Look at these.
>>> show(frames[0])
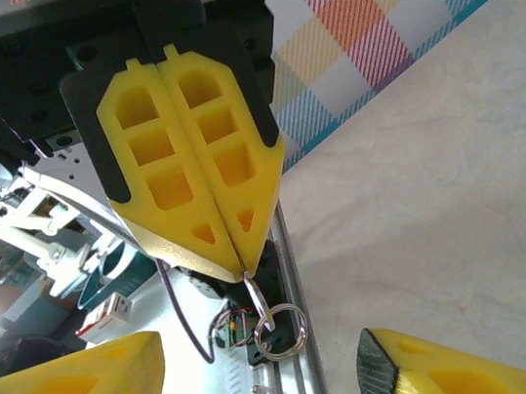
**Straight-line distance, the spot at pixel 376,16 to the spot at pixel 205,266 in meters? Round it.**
0.68

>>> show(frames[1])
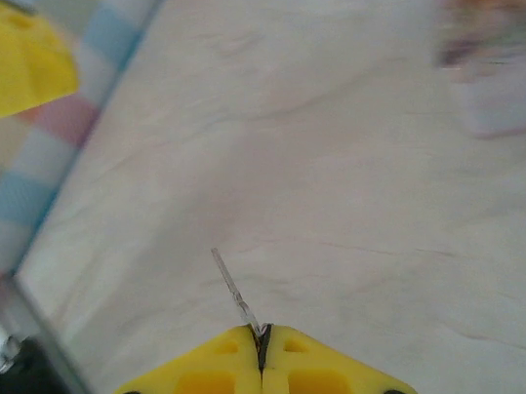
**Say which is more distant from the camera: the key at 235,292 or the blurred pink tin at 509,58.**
key

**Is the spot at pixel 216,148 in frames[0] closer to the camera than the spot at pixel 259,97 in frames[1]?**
yes

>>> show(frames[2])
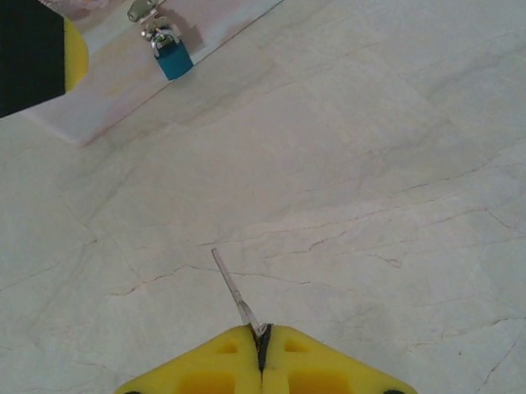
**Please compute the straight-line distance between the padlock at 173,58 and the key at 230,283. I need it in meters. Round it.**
0.18

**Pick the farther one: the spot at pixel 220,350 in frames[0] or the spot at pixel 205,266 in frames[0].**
spot at pixel 220,350 in frames[0]

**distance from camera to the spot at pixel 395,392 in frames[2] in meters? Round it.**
0.06

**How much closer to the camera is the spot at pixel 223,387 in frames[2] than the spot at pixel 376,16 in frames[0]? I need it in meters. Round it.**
0.59

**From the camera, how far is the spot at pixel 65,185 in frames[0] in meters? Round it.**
0.39

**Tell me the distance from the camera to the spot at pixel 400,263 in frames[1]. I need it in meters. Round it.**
0.28

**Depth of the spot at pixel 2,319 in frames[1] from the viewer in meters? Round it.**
0.61

